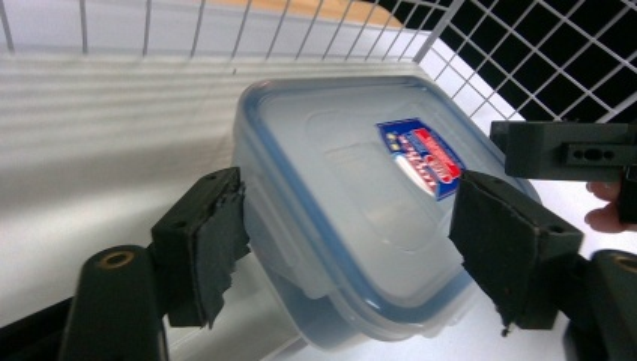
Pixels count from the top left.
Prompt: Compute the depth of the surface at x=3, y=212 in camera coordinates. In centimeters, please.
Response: approx. 10.2 centimeters

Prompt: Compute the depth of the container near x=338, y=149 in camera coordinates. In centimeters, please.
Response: approx. 11.0 centimeters

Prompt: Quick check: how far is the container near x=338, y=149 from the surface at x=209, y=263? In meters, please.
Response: approx. 0.059 meters

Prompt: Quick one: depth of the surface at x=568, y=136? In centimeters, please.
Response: approx. 13.0 centimeters

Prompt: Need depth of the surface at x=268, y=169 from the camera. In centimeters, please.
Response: approx. 8.5 centimeters

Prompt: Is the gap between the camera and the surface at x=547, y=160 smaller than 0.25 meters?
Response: yep

